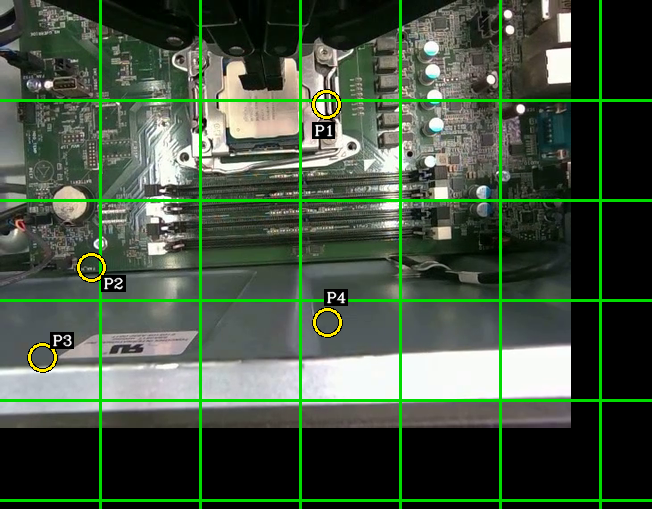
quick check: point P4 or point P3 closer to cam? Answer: Point P3 is in front.
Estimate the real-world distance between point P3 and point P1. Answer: Roughly 16.5 cm.
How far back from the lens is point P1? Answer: Roughly 19.3 cm.
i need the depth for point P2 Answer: The camera is 20.3 cm from point P2.
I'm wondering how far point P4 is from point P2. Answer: 15.9 cm
